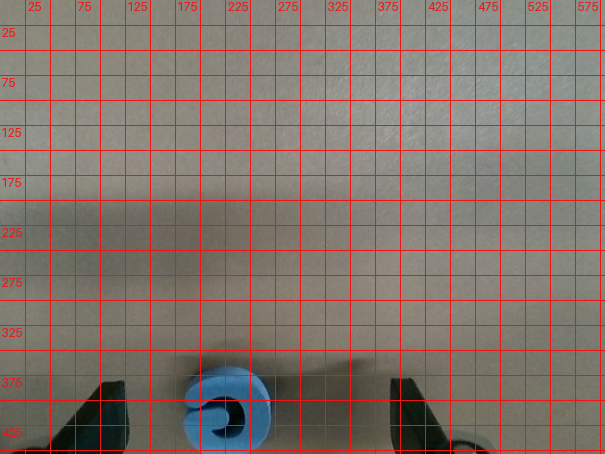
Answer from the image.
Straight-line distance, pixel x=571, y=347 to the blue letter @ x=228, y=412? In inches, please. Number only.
5.1
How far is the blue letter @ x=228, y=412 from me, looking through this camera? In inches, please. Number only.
6.5
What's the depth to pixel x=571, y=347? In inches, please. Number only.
6.7
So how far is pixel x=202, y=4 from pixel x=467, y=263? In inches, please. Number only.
5.1
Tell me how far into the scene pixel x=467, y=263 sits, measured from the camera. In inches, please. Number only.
6.5
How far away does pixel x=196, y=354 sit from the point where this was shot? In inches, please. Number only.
6.6
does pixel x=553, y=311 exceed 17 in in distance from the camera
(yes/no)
no
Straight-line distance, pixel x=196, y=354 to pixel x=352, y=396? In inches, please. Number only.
2.4
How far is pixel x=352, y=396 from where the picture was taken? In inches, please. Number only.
6.7
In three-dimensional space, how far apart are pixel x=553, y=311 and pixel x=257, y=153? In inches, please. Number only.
4.8
